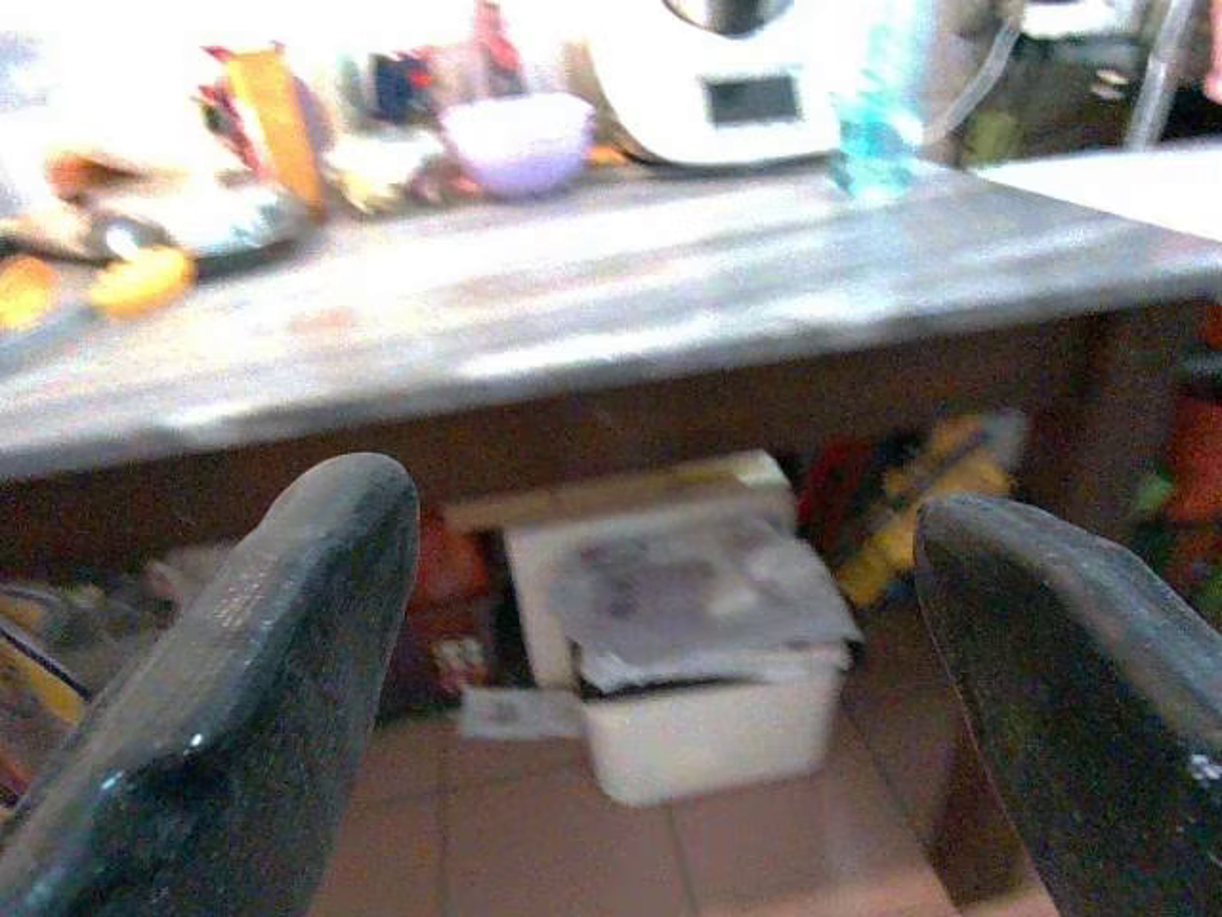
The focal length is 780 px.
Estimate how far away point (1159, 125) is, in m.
0.75
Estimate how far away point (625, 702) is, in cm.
84.0
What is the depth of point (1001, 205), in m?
0.58
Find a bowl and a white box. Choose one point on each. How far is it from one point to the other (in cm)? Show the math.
Bowl: at (524, 144), depth ≈ 69.7 cm
White box: at (669, 744), depth ≈ 89.4 cm
Offset in the image plane ≈ 62.7 cm
Depth offset = 89.4 - 69.7 = 19.7 cm
Distance = √(offset in the image plane² + depth offset²) = √(62.7² + 19.7²) = 65.7 cm
